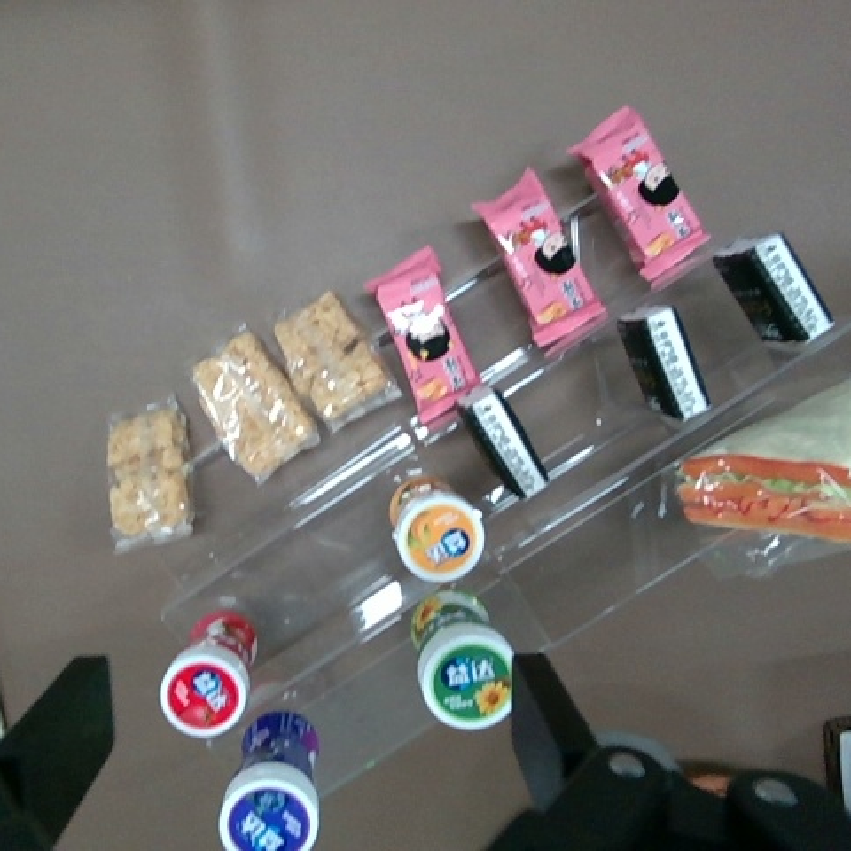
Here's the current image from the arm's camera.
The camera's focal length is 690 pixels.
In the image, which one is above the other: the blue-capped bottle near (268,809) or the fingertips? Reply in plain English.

In the image, the fingertips are above the blue-capped bottle near (268,809).

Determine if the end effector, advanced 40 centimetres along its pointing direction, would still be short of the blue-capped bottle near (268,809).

No.

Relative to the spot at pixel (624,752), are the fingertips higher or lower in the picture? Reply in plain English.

In the picture, the fingertips appear higher than the spot at pixel (624,752).

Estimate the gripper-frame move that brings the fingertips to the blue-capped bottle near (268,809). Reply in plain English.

The TCP reaches the blue-capped bottle near (268,809) after a tool-frame translation of 4.2 centimetres to the left, 18.5 centimetres down and 19.7 centimetres forward.

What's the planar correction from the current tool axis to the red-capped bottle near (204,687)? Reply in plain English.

Jog 9.1 centimetres to the left and 14.7 centimetres down.

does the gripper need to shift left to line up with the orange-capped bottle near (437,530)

No.

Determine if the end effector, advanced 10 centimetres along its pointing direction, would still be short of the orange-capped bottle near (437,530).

Yes.

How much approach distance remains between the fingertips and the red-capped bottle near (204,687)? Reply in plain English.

About 26.1 centimetres, forward only.

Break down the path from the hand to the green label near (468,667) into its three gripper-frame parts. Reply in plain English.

The move is 6.8 centimetres to the right, 10.6 centimetres down and 20.6 centimetres forward.

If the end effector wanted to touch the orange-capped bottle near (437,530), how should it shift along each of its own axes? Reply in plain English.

In the end effector's frame, the offset from the fingertips to the orange-capped bottle near (437,530) is 5.6 centimetres to the right, 4.6 centimetres down and 26.8 centimetres forward.

